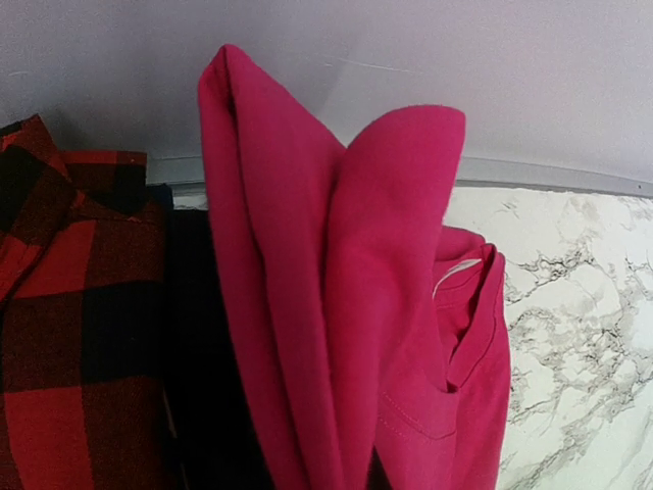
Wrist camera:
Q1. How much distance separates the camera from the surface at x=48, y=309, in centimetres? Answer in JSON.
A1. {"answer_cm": 9.8}

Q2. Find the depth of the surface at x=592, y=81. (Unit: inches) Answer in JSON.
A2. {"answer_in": 6.4}

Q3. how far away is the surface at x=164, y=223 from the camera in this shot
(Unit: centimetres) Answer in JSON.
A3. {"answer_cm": 14.5}

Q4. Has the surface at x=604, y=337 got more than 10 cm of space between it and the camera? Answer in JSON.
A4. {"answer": true}

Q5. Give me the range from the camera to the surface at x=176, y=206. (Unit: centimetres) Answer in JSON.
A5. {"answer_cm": 21.0}

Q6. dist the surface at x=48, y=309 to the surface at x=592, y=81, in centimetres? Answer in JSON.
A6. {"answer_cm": 31.6}

